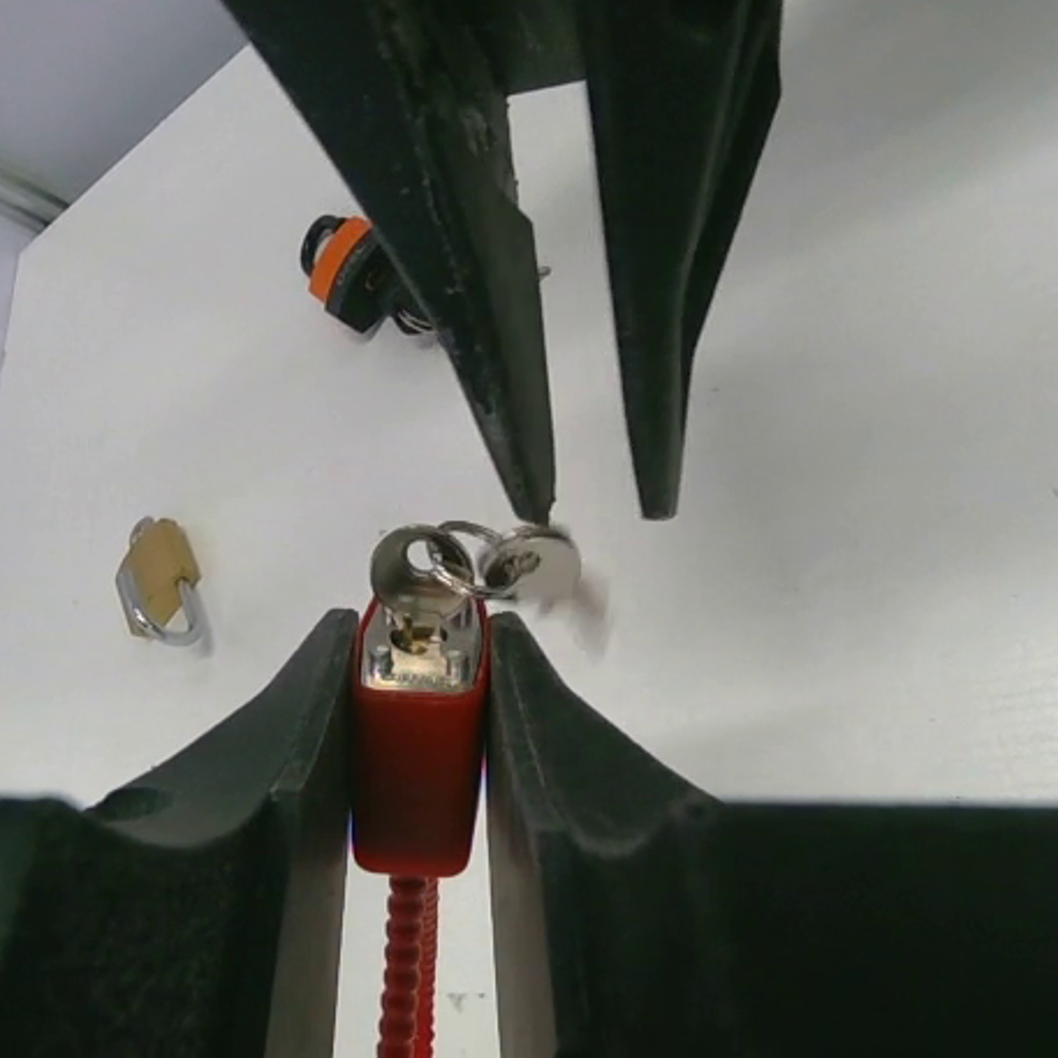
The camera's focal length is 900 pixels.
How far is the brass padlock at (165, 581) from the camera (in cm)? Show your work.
True size ≈ 3.7 cm
Endpoints: (119, 586), (197, 579)
Apparent size = √((197 − 119)² + (586 − 579)²) = 78 px
Depth = focal length × true size ÷ apparent size = 900 × 3.7 ÷ 78 = 42.7 cm
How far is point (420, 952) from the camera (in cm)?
13.1
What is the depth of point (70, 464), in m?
0.576
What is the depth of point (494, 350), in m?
0.131
